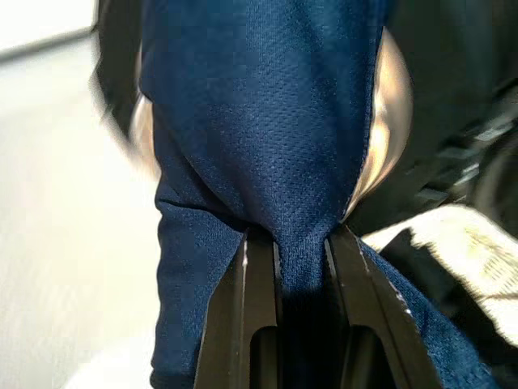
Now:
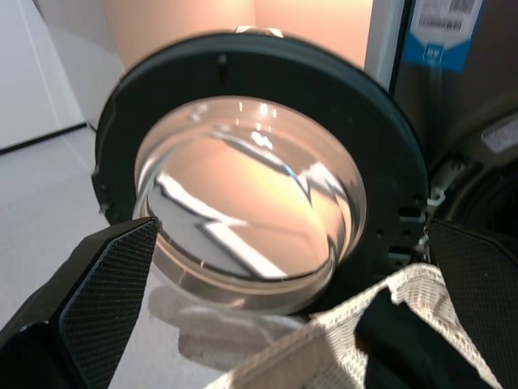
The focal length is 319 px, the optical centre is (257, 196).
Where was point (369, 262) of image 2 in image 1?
[398, 197]
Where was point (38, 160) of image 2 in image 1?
[58, 61]
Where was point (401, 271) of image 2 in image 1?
[433, 210]
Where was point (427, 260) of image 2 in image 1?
[466, 201]
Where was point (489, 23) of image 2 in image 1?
out of view
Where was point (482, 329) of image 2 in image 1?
on the gripper
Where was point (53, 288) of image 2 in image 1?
on the gripper
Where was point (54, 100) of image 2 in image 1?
out of view
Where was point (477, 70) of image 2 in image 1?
out of view
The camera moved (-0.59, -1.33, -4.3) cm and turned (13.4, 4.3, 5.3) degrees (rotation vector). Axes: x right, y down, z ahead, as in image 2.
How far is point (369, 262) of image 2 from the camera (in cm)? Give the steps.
Same point in image 1: (398, 197)
Lens distortion: small
Without the rotation = (398, 197) rotated by (-13.4, -4.3, -5.3) degrees = (376, 260)
Disparity in x = 376 - 369 = 7 px, too small to triangulate
Depth ≈ 42.5 cm
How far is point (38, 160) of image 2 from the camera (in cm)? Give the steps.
Same point in image 1: (58, 61)
Lens distortion: small
Without the rotation = (58, 61) rotated by (-13.4, -4.3, -5.3) degrees = (29, 157)
Disparity in x = 29 - 38 = -9 px, too small to triangulate
Depth ≈ 138.8 cm
